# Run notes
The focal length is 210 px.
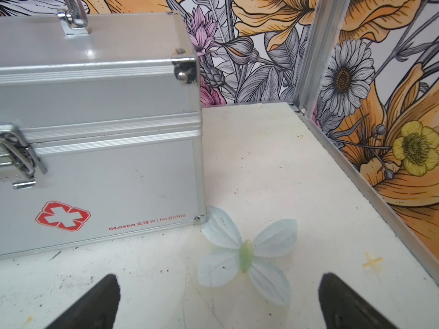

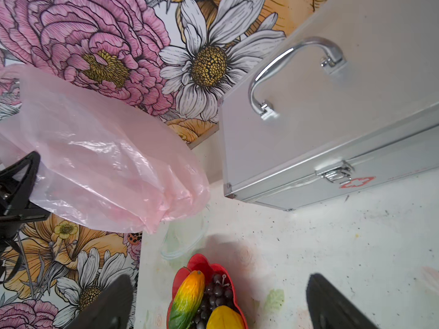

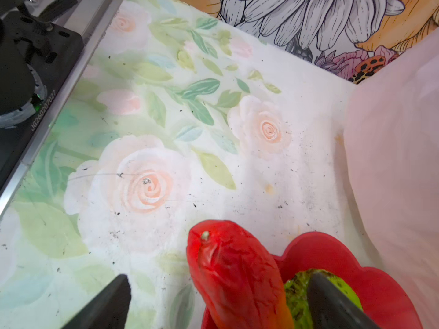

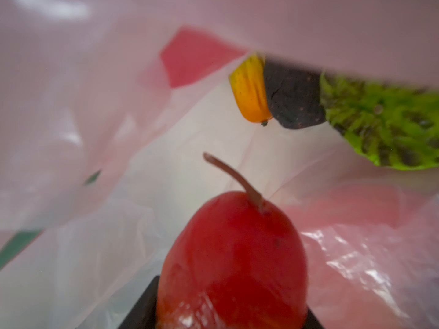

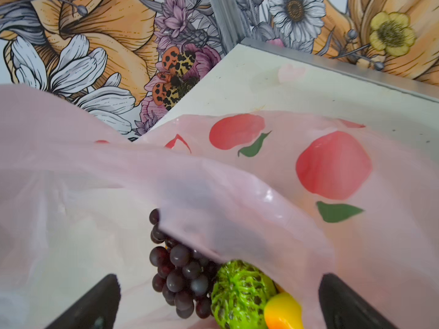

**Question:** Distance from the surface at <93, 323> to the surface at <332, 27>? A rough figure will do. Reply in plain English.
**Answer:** A straight line from the surface at <332, 27> to the surface at <93, 323> would be 46 centimeters long.

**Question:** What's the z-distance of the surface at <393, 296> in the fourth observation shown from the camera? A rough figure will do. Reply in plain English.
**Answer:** Relative to the camera, the surface at <393, 296> in the fourth observation shown sits at a depth of 10 centimeters.

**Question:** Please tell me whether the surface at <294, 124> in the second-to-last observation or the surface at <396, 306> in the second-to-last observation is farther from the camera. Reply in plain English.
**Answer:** Out of the surface at <294, 124> in the second-to-last observation and the surface at <396, 306> in the second-to-last observation, the one further from the camera is the surface at <294, 124> in the second-to-last observation.

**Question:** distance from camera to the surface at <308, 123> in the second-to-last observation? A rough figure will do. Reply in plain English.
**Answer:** Relative to the camera, the surface at <308, 123> in the second-to-last observation sits at a depth of 15 centimeters.

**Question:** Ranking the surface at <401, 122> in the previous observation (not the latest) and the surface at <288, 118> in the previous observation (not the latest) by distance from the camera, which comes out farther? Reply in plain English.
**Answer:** Comparing the surface at <401, 122> in the previous observation (not the latest) with the surface at <288, 118> in the previous observation (not the latest), the object at greater depth is the surface at <288, 118> in the previous observation (not the latest).

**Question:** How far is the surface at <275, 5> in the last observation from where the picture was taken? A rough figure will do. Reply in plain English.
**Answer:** The z-distance from the camera to the surface at <275, 5> in the last observation is 41 centimeters.

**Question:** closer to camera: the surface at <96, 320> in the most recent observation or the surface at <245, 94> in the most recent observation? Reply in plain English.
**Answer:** Of the surface at <96, 320> in the most recent observation and the surface at <245, 94> in the most recent observation, the shallower in depth is the surface at <96, 320> in the most recent observation.

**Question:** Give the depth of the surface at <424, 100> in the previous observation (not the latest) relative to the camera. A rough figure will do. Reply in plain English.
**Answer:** Looking through the camera, the surface at <424, 100> in the previous observation (not the latest) is about 8 centimeters away.

